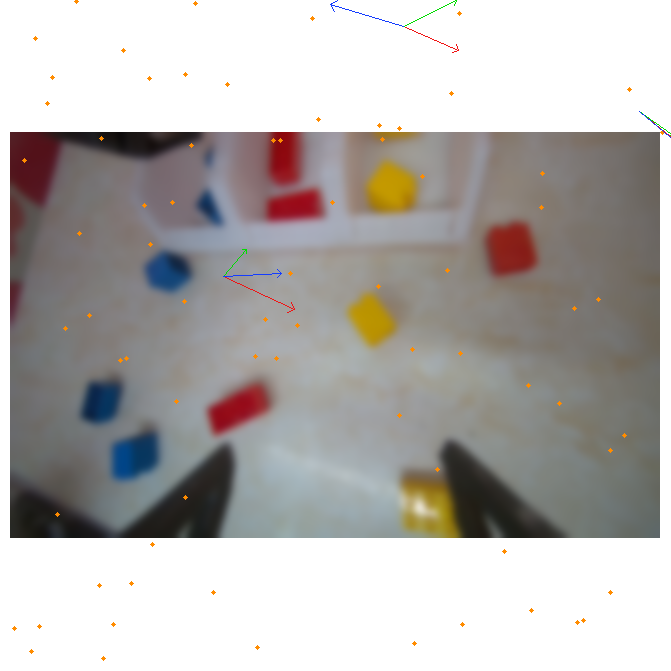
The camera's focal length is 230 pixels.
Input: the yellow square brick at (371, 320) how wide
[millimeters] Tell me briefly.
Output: That'd be about 31 millimetres.
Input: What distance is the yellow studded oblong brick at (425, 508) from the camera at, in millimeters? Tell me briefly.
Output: Around 200 millimetres.
